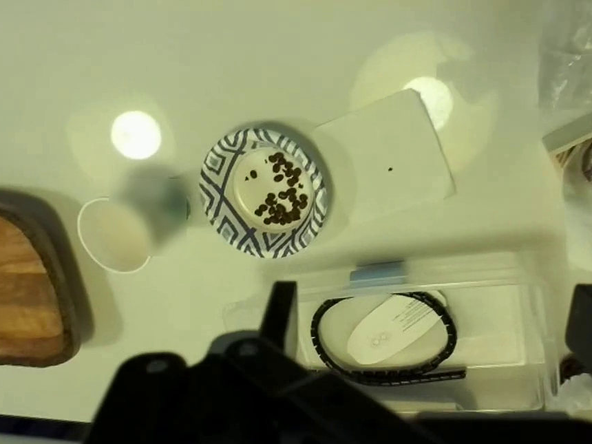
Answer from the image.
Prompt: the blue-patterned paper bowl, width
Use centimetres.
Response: The real width of the blue-patterned paper bowl is roughly 14.8 cm.

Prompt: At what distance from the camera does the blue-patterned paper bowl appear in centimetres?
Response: The distance from the camera to the blue-patterned paper bowl is 59.7 cm.

